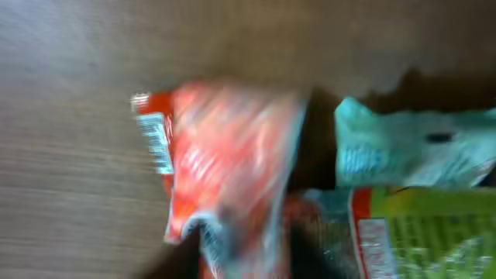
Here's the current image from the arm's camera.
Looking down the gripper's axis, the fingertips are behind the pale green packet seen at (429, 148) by 28 mm.
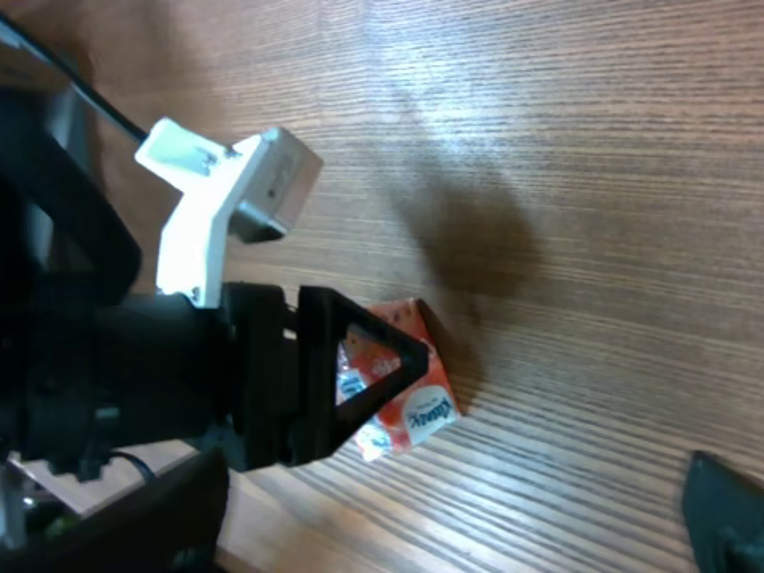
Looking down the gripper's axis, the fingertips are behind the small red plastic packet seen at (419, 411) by 142 mm.
